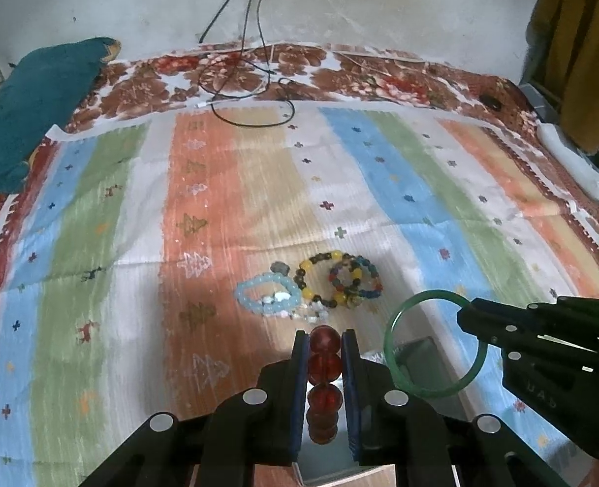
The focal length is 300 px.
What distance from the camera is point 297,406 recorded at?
0.232 ft

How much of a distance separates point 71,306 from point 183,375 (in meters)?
0.18

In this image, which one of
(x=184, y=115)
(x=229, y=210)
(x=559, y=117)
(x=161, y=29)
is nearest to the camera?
(x=229, y=210)

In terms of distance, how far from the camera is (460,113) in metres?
0.80

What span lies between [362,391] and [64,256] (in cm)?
42.4

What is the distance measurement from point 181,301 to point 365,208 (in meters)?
0.28

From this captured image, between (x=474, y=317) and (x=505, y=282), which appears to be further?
(x=505, y=282)

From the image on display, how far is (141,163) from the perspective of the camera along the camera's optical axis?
462 mm

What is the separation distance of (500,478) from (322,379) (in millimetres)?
76

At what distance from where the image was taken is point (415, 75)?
0.84 m

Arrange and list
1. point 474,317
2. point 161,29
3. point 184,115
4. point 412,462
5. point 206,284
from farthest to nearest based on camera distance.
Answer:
point 161,29
point 184,115
point 206,284
point 474,317
point 412,462

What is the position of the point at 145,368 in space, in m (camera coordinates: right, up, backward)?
(-0.151, -0.116, -0.248)

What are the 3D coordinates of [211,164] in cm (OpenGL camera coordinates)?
(-14.4, 13.0, -47.1)

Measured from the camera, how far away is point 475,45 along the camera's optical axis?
867 millimetres

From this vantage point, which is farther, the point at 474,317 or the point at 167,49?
the point at 167,49

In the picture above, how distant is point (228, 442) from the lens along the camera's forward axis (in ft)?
0.18

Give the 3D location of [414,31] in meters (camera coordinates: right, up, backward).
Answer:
(0.387, 0.772, -0.832)

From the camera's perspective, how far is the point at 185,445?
2.34 inches

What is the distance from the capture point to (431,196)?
47.5 centimetres

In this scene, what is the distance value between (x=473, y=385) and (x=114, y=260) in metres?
0.44

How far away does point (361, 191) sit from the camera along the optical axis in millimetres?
461

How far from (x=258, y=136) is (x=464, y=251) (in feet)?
1.33

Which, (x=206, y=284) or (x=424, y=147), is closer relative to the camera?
(x=206, y=284)
